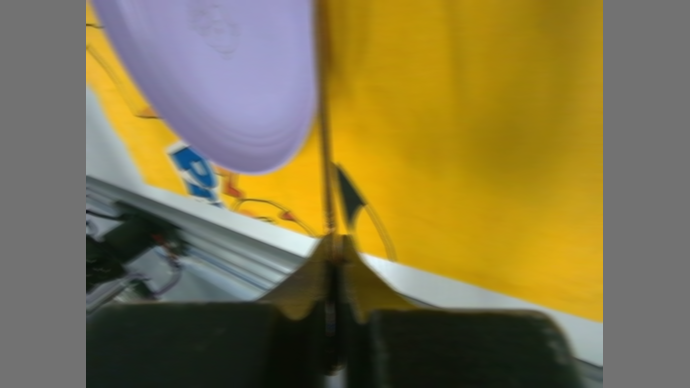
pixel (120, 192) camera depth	54.3 centimeters.
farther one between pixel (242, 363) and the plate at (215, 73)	The plate at (215, 73).
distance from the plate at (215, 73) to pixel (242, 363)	23.9 centimeters.
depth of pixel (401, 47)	14.9 centimeters.
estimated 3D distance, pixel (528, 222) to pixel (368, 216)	10.3 centimeters.
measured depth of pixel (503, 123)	14.4 centimeters.
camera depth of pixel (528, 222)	16.4 centimeters.
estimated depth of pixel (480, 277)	20.4 centimeters.
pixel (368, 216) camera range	22.9 centimeters.
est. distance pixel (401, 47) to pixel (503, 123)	5.9 centimeters.
